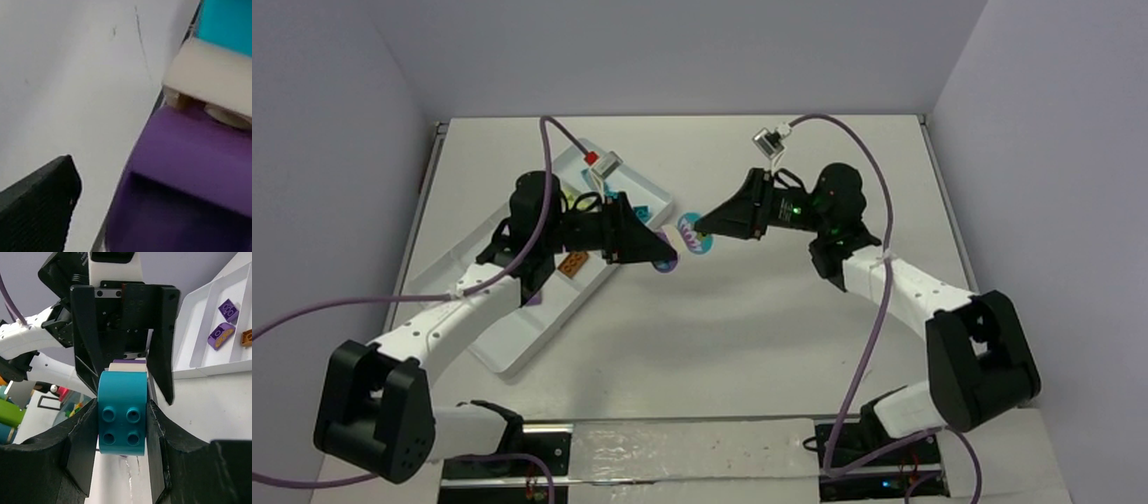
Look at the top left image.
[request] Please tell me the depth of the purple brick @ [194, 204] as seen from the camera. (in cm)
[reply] I'd say 11.0cm.
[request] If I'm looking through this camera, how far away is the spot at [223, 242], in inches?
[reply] About 4.3in.
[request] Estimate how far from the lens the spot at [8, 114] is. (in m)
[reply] 0.400m from the camera.
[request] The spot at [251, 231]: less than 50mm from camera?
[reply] nope
